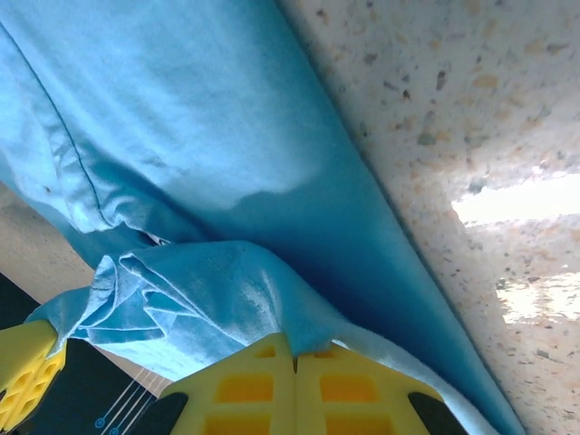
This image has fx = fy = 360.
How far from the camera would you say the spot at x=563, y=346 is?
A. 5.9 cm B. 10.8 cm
B.
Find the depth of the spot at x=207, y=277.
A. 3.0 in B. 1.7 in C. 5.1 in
C.
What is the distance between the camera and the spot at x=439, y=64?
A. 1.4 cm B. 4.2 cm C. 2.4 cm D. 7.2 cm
D.
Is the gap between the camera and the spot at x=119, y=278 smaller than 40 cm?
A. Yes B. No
A.
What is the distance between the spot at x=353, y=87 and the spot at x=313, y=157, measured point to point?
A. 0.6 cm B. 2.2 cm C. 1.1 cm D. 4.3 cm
B.
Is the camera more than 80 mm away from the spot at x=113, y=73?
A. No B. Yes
B.
